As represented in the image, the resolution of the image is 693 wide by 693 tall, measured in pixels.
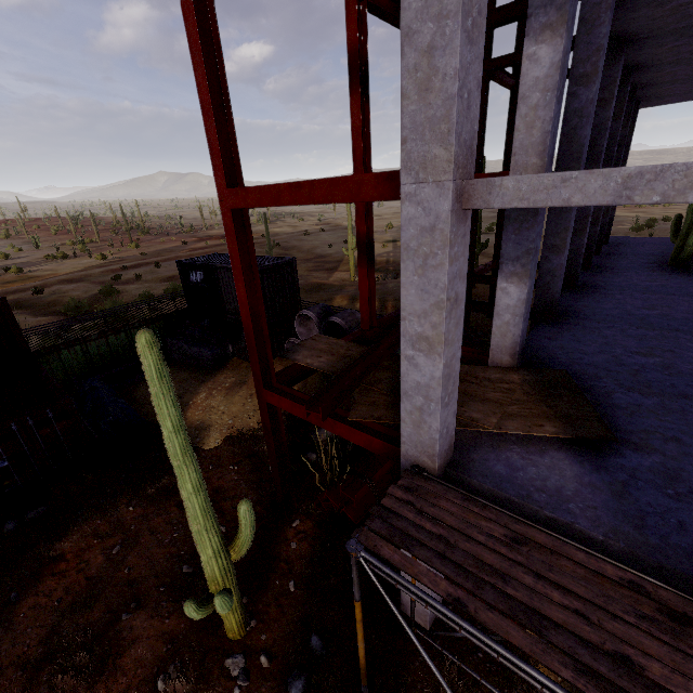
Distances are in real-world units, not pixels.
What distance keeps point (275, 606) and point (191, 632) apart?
163cm

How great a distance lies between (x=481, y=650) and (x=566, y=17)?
10762mm

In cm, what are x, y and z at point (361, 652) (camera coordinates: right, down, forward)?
(20, 428, 485)

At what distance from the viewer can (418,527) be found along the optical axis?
413 cm

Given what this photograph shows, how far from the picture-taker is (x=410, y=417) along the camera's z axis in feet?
16.5

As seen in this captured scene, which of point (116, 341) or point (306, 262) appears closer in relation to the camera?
point (116, 341)

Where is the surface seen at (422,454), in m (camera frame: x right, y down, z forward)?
(1.13, 1.59, 5.12)

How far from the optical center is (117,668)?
6277 millimetres

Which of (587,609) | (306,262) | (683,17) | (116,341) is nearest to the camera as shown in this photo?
(587,609)

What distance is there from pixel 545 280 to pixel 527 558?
29.3 ft

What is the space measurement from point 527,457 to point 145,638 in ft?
25.6

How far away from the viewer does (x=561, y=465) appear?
5234 millimetres

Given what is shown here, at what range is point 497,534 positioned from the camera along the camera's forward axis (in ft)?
13.1

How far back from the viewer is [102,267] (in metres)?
62.1

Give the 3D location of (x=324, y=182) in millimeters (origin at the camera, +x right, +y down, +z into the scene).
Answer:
(-299, -2210, 4668)

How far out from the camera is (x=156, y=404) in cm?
462

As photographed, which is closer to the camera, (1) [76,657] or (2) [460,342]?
(2) [460,342]

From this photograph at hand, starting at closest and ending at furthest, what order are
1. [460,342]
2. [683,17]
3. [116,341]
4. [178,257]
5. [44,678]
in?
[460,342], [44,678], [683,17], [116,341], [178,257]

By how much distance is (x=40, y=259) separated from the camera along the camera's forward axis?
74062 millimetres

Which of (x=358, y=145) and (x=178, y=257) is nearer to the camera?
(x=358, y=145)

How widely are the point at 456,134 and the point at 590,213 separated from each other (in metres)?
12.2

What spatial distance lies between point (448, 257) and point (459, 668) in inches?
279

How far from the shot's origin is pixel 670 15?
9125 millimetres
